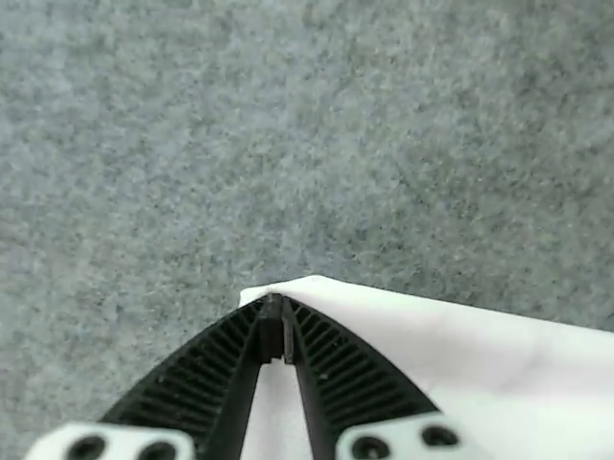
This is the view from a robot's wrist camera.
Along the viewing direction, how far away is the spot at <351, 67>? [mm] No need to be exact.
112 mm
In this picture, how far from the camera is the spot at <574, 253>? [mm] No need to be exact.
125 mm
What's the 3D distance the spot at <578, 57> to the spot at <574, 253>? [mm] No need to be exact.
53 mm
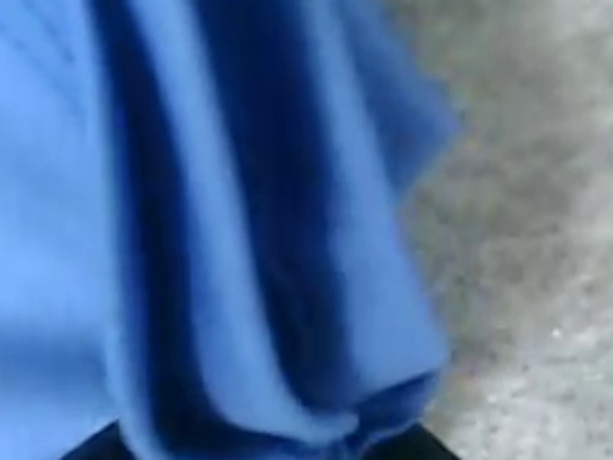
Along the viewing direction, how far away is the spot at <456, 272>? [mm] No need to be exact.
100 mm
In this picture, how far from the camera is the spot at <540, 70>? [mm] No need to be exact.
89 mm
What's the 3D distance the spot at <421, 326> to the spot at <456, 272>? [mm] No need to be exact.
7 mm
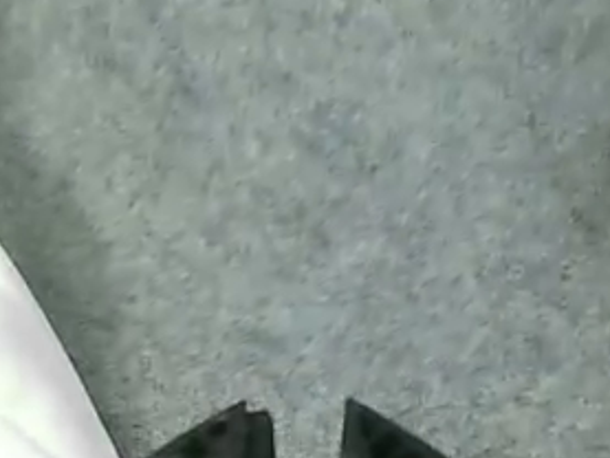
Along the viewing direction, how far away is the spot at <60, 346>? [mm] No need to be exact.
211 mm
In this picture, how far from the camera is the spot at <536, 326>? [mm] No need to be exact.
207 mm
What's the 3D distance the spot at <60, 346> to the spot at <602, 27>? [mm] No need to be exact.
126 mm
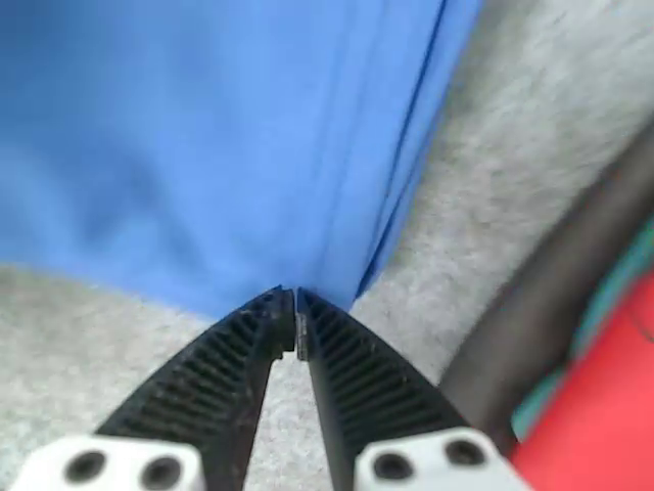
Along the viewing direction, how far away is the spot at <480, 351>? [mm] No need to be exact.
163 mm
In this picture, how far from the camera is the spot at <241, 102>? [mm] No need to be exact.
135 mm
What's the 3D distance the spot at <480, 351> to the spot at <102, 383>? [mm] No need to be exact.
161 mm
